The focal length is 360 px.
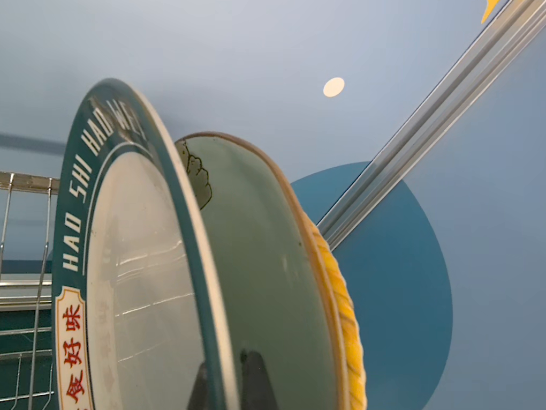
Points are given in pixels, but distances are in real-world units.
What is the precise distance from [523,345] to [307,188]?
291 mm

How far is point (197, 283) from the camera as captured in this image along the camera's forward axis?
0.251 feet

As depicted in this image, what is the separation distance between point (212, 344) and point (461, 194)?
1.627ft

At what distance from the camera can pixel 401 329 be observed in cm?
56.6

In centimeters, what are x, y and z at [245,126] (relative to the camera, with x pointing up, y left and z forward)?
(8.7, 3.4, 41.3)

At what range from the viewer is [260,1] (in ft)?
1.016

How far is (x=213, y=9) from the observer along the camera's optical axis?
29.7 cm

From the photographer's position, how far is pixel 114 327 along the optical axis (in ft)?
0.648

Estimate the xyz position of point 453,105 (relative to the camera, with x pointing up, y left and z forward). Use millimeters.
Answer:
(120, -222, 486)

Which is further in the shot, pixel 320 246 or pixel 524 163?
pixel 524 163

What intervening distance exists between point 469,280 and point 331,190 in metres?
0.201

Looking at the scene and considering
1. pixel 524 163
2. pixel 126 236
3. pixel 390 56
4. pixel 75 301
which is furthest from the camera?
pixel 524 163

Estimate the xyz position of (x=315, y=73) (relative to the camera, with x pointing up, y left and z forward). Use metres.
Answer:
(0.137, -0.043, 0.397)

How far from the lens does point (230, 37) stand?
1.060 ft

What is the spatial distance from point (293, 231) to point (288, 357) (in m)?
0.034

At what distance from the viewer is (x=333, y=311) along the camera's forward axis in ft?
0.334

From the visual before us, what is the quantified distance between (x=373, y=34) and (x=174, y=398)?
369 mm

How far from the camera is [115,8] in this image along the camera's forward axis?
262 millimetres

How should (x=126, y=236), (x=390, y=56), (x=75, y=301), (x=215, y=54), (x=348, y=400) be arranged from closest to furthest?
(x=348, y=400)
(x=126, y=236)
(x=75, y=301)
(x=215, y=54)
(x=390, y=56)

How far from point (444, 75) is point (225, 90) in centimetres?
29.2

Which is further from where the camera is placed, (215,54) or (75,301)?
(215,54)

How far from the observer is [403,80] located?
18.18 inches

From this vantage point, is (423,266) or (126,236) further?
(423,266)
